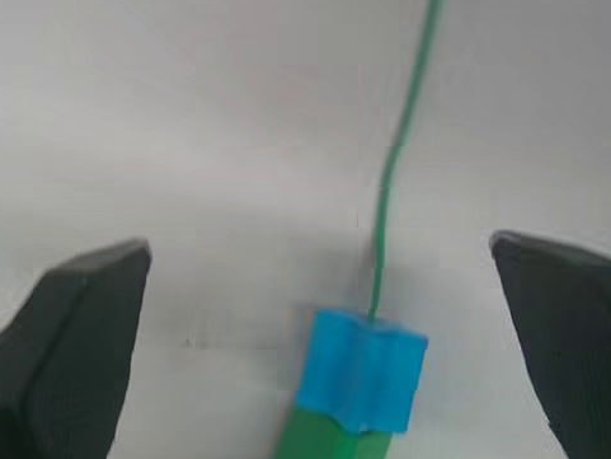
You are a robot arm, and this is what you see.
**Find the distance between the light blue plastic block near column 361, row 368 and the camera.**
about 136 mm

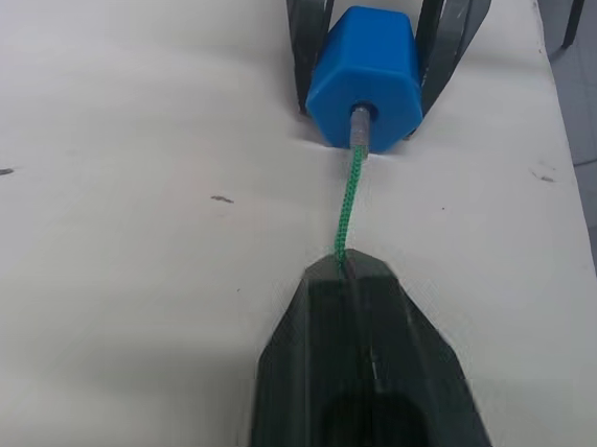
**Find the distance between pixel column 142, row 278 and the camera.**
about 100 mm

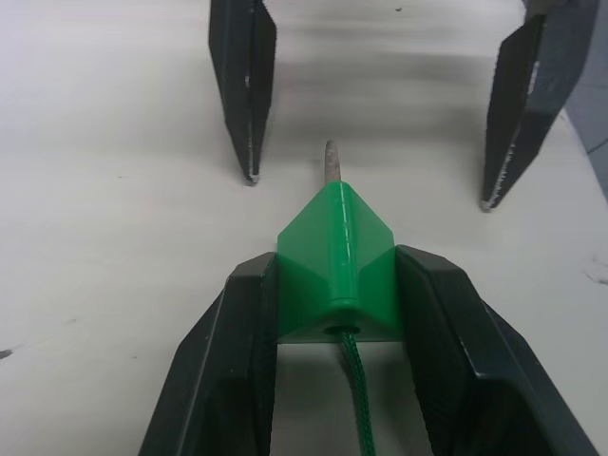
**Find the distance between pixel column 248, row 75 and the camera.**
about 102 mm

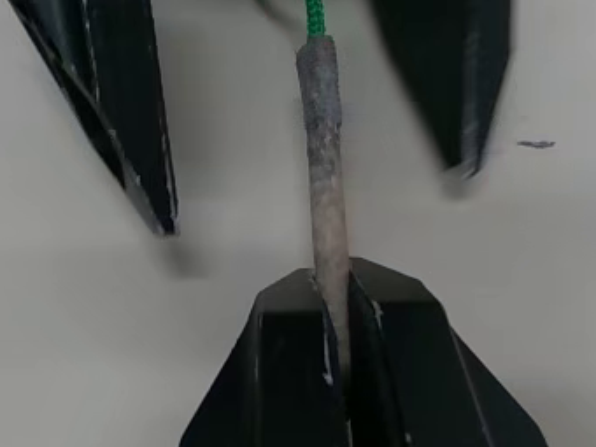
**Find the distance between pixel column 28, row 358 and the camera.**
about 96 mm

